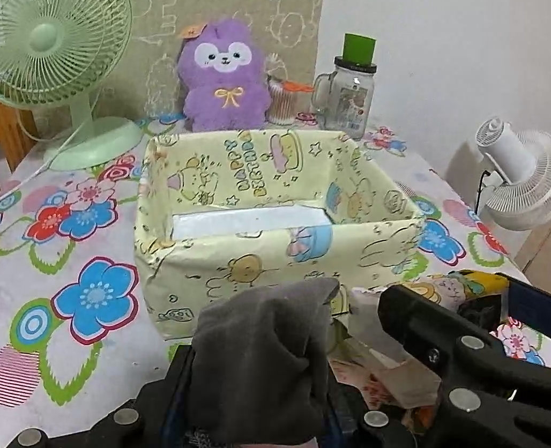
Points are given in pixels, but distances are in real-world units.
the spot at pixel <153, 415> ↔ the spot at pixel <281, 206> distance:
12 inches.
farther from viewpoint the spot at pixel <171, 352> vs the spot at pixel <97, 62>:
The spot at pixel <97, 62>.
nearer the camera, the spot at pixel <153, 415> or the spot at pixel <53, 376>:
The spot at pixel <153, 415>.
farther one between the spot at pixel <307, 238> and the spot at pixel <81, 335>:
The spot at pixel <81, 335>.
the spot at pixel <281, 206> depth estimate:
14 inches.
